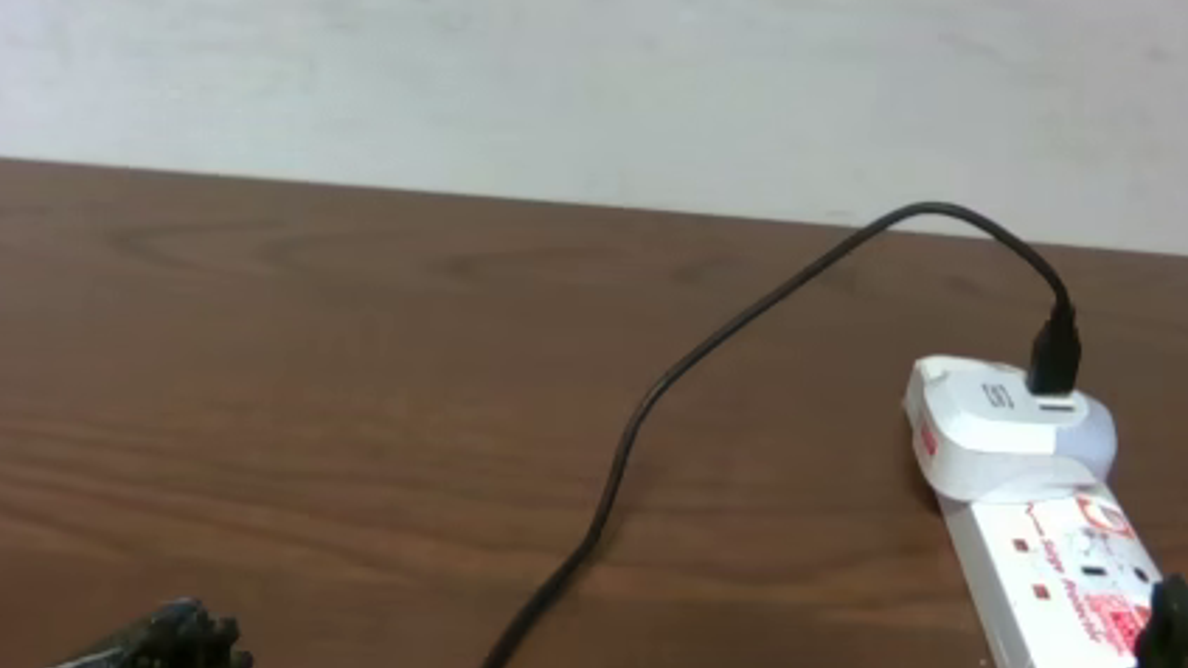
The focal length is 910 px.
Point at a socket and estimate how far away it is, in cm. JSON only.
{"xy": [1063, 604], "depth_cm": 29.1}
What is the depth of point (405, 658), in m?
0.292
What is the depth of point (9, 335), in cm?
43.6
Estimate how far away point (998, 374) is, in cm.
35.3
